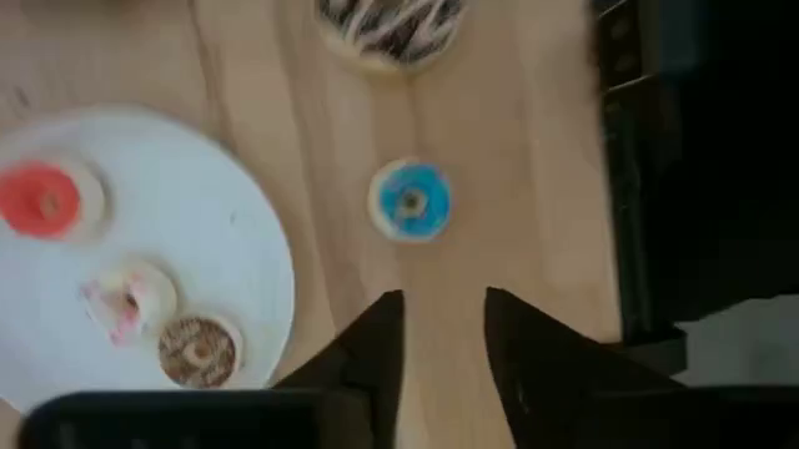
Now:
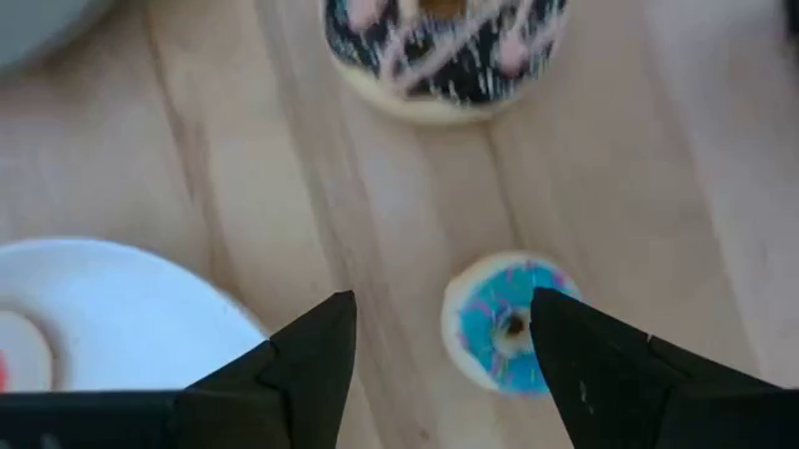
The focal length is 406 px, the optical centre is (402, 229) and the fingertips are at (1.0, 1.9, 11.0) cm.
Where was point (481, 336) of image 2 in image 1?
[390, 203]
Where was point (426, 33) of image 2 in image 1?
[375, 16]
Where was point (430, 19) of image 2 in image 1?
[378, 8]
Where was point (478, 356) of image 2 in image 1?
[387, 213]
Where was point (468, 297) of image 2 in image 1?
[384, 178]
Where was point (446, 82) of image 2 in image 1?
[385, 49]
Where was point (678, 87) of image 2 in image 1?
[528, 74]
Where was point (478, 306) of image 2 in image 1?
[390, 183]
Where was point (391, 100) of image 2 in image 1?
[351, 55]
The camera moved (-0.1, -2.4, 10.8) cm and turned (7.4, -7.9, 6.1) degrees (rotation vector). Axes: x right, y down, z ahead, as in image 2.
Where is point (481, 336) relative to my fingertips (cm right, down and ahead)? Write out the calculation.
Match in image 1: (390, 203)
Lens distortion: small
With the camera's turn undone = (390, 203) rotated by (-7.4, 7.9, -6.1) degrees = (446, 254)
Shift in y = 254 - 336 = -82 px
Pixels from centre = 254 - 229 = 25 px
Depth = (focal length × move down - pixels from centre × move ahead) / shift = (406 × (-2.4) - 25 × 10.8) / (-82) = (-974.4 - 270) / (-82) = -1244.4 / (-82) = 15.2 cm
Right of the camera = (x - centre x) × depth / focal length = (481 - 402) × 15.2 / 406 = 3.0 cm
Down from the camera = (y - centre y) × depth / focal length = (336 - 229) × 15.2 / 406 = 4.0 cm
From the fingertips = (right, down, depth) - fingertips = (3.0, 4.0, 15.2) - (1.0, 1.9, 11.0) = (2.0, 2.1, 4.2) cm
Between the fingers? no
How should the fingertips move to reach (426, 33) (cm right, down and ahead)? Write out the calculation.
Match in image 1: (375, 16)
Lens distortion: small
With the camera's turn undone = (375, 16) rotated by (-7.4, 7.9, -6.1) degrees = (412, 80)
Shift in y = 80 - 33 = 47 px
Pixels from centre = 80 - 229 = -149 px
Depth = (focal length × move down - pixels from centre × move ahead) / shift = (406 × (-2.4) - (-149) × 10.8) / 47 = (-974.4 - (-1609.2)) / 47 = 634.8 / 47 = 13.5 cm
Right of the camera = (x - centre x) × depth / focal length = (426 - 402) × 13.5 / 406 = 0.8 cm
Down from the camera = (y - centre y) × depth / focal length = (33 - 229) × 13.5 / 406 = -6.5 cm
From the fingertips = (right, down, depth) - fingertips = (0.8, -6.5, 13.5) - (1.0, 1.9, 11.0) = (-0.2, -8.4, 2.5) cm
Between the fingers? no
